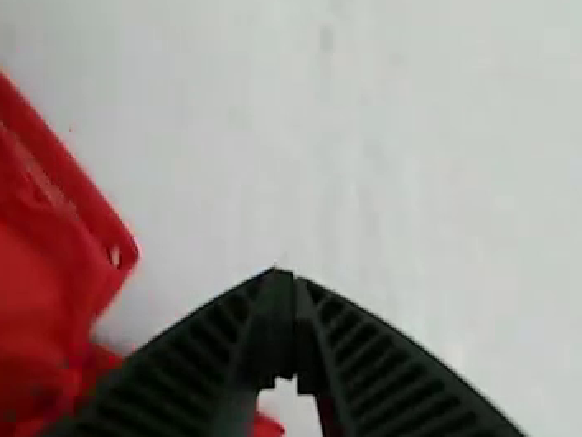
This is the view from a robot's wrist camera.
From the lens, the spot at [236, 277] is about 0.254m away.
From the lens, the spot at [284, 241] is about 0.248m away.
Measured from the camera, the spot at [409, 0] is 0.224m away.
